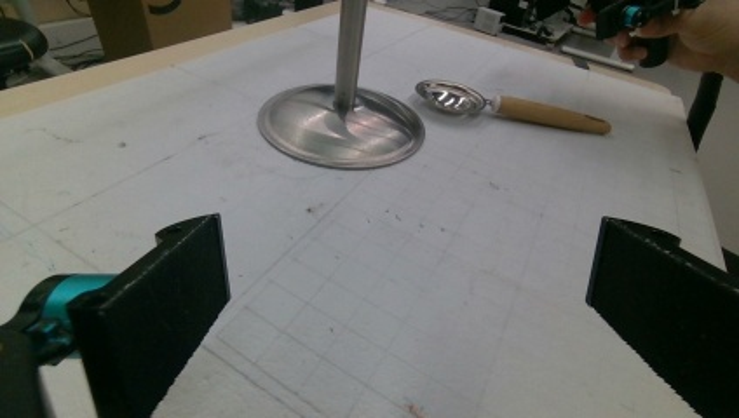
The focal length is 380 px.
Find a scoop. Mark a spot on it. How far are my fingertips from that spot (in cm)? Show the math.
Where the fingertips would meet: pixel (401, 234), depth ≈ 11.4 cm
Scoop: pixel (452, 98), depth ≈ 39.0 cm
Forward = object depth - fingertip depth = 39.0 - 11.4 = 27.6 cm
Right of the fingertips ≈ 7.6 cm
Down from the fingertips ≈ -12.2 cm
Total distance = sqrt(forward^2 + right^2 + down^2) = sqrt(27.6^2 + 7.6^2 + (-12.2)^2) = 31.1 cm
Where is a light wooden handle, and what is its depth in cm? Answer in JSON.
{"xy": [522, 108], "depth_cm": 38.1}
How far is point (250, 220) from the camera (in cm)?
23.7
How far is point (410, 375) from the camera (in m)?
0.175
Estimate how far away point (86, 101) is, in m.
0.316
